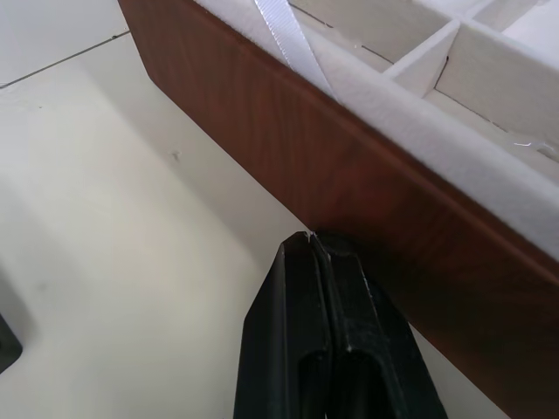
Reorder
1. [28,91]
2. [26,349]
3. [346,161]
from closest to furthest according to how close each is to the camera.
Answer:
[346,161]
[26,349]
[28,91]

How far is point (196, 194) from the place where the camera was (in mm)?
118

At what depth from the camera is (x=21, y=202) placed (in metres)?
0.117

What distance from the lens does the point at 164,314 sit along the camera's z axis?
99 mm

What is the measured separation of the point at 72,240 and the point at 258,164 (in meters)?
0.066

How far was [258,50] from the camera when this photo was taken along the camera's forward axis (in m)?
0.072

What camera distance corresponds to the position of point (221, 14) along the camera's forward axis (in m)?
0.075

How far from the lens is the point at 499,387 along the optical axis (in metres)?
0.073

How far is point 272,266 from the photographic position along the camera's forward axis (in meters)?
0.073

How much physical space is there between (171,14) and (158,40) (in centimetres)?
1.8

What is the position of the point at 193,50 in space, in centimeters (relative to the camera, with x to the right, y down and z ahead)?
(-2.3, -4.2, 9.1)

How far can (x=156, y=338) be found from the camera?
9.6 centimetres

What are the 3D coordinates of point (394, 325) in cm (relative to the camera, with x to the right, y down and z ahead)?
(2.1, 2.1, 6.2)

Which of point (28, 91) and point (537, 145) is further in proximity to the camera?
point (28, 91)

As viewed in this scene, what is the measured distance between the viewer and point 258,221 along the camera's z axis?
11.1 centimetres

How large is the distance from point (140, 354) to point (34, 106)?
0.115m

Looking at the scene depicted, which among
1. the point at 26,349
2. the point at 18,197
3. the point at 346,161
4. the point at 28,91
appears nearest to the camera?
the point at 346,161

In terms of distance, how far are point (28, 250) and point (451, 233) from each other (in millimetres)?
121

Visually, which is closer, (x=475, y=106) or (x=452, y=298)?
(x=452, y=298)

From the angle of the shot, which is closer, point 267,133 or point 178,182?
point 267,133

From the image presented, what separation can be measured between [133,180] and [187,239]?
32 mm

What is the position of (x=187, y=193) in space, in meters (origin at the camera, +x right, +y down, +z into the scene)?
(-0.032, -0.005, 0.118)

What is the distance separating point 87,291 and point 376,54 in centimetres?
13.3
